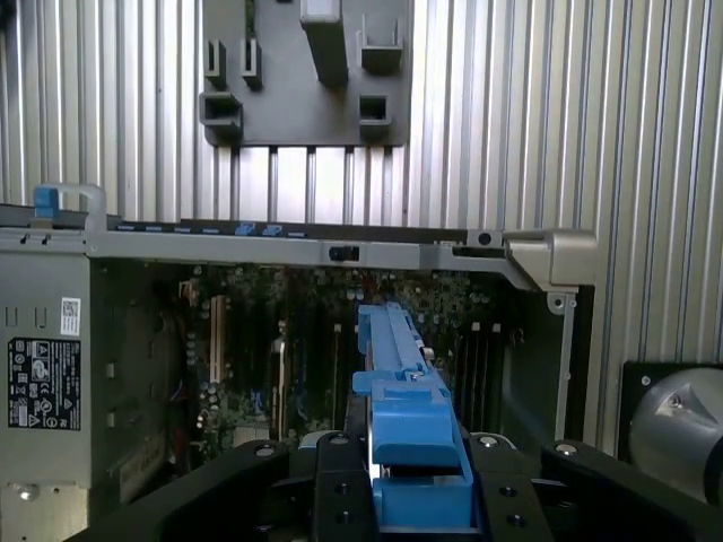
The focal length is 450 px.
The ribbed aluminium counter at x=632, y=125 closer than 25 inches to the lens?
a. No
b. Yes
b.
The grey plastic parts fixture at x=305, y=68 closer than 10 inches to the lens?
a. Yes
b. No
b.
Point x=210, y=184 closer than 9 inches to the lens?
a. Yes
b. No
b.
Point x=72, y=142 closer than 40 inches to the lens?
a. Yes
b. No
a.
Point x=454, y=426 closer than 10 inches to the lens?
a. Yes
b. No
a.
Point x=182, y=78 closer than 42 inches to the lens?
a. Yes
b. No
a.
